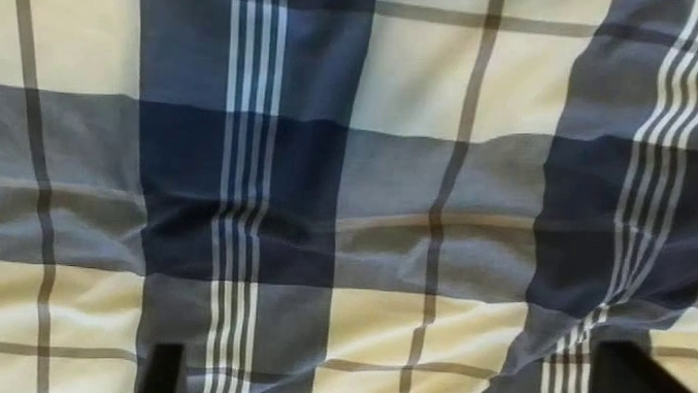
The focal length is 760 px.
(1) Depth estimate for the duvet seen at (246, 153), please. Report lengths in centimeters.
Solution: The duvet seen at (246, 153) sits 54.9 centimetres from the camera.
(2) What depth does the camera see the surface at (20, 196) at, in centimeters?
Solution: From the lens, the surface at (20, 196) is about 54.1 centimetres away.
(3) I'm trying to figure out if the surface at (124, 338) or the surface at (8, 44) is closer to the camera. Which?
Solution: Comparing how far the surface at (124, 338) and the surface at (8, 44) are from the camera, the nearer is the surface at (8, 44).
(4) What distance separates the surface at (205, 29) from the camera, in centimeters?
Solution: The camera sees the surface at (205, 29) at a depth of 51.3 centimetres.
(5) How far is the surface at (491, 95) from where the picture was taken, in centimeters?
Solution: The image puts the surface at (491, 95) at a depth of 54.2 centimetres.
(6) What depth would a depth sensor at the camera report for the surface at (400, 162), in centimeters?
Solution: The range from the camera to the surface at (400, 162) is 55.5 centimetres.
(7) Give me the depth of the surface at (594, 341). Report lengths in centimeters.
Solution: The surface at (594, 341) appears at a camera distance of 64.6 centimetres.
